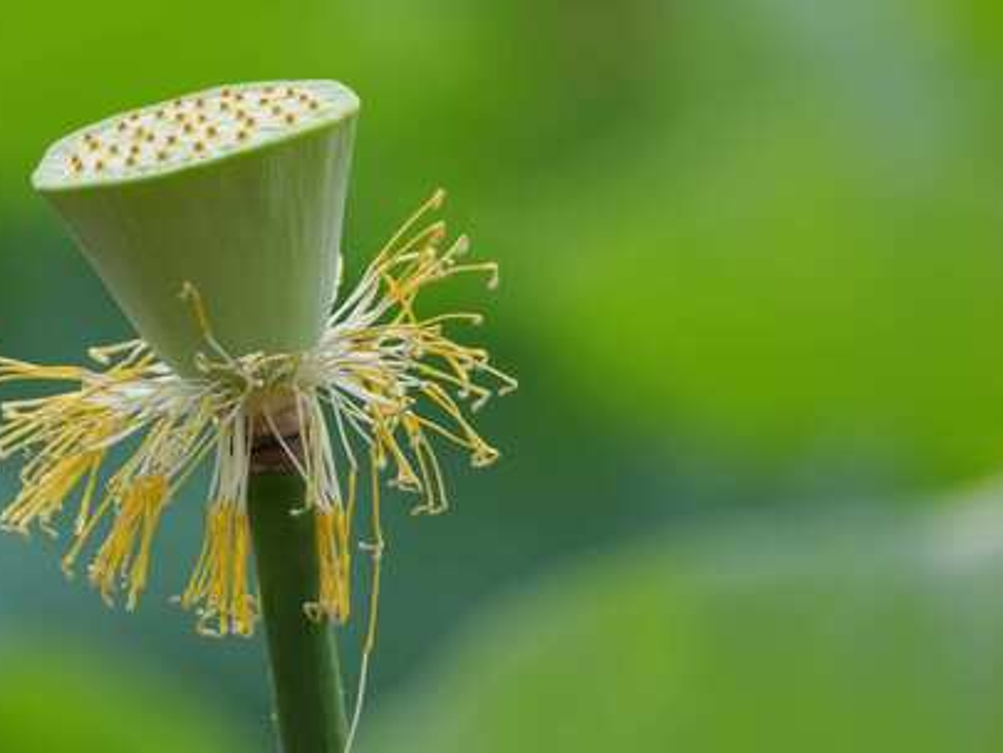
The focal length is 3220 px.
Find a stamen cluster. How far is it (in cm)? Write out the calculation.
Position in the image: (226, 419)
Opposite edges: (3, 513), (484, 355)
Apparent span = √((484 − 3)² + (513 − 355)²) = 506 px
Physical span ≈ 6.8 cm
Depth = focal length × physical span / apparent span = 3220 × 6.8 / 506 = 43.3 cm
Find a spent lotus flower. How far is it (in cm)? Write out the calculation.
Position in the image: (238, 345)
Opposite edges: (199, 627), (278, 82)
Apparent span = √((278 − 199)² + (627 − 82)²) = 551 px
Physical span ≈ 7.1 cm
Depth = focal length × physical span / apparent span = 3220 × 7.1 / 551 = 41.5 cm
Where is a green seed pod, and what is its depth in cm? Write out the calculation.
Position in the image: (214, 211)
Opposite edges: (68, 221), (343, 201)
Apparent span = √((343 − 68)² + (221 − 201)²) = 276 px
Physical span ≈ 3.3 cm
Depth = focal length × physical span / apparent span = 3220 × 3.3 / 276 = 38.5 cm
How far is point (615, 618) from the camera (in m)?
0.561
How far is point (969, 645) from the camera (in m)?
0.537
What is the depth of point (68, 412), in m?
0.440
